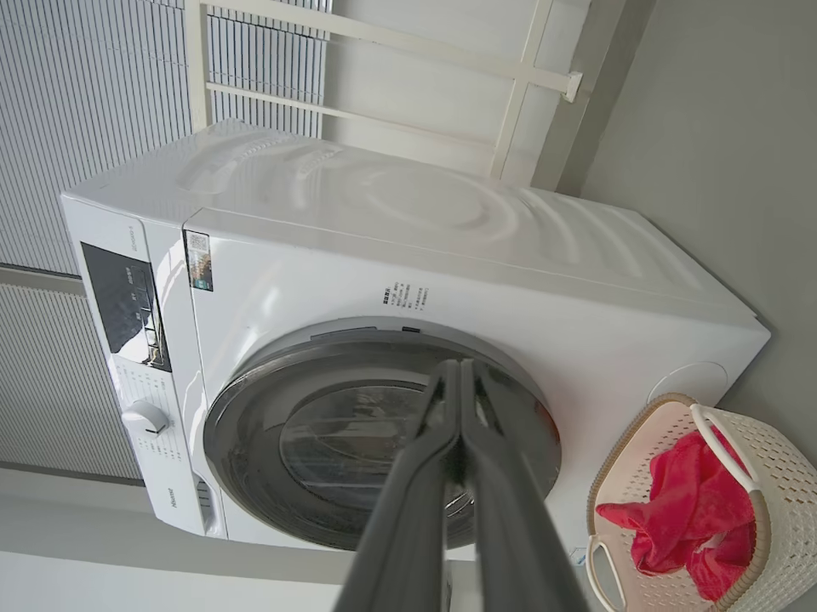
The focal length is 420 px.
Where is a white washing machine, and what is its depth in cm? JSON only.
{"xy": [305, 266], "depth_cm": 42.5}
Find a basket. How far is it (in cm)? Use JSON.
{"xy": [804, 529], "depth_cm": 33.3}
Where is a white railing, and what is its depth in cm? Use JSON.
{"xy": [520, 70], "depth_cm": 104.3}
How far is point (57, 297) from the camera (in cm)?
142.3
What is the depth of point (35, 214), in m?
1.285
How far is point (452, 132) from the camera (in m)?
1.166
